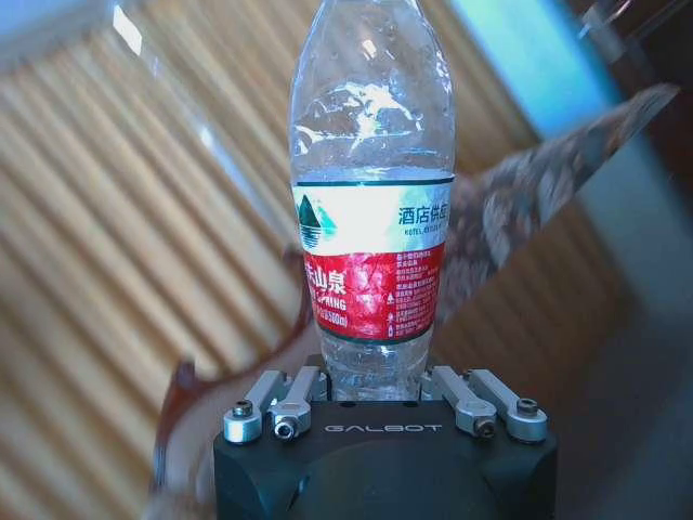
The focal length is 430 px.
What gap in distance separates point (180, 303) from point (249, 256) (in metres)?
0.31

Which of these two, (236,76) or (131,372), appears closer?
(131,372)

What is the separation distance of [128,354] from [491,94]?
199.0 cm

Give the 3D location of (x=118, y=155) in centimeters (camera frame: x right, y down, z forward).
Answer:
(-86.6, -41.5, 159.2)

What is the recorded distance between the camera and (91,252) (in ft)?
4.94

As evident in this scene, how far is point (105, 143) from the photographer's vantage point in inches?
62.42

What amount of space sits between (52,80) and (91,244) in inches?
24.92

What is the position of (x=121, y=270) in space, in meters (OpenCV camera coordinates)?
(-0.817, 0.017, 1.527)

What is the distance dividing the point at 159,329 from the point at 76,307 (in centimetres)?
28.2

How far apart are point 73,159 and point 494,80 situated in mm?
1912

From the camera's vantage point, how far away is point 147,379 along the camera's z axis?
1.50 m

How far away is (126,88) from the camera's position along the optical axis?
5.306 feet

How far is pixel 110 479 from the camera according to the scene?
4.590 ft

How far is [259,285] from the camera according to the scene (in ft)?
5.54

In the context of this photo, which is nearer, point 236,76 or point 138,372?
point 138,372

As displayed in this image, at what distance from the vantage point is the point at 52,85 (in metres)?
1.55

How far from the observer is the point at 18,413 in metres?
1.35

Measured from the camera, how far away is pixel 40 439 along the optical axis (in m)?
1.35

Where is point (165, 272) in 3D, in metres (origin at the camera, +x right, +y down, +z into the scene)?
(-0.679, 0.025, 1.573)

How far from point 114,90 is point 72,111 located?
0.17 metres
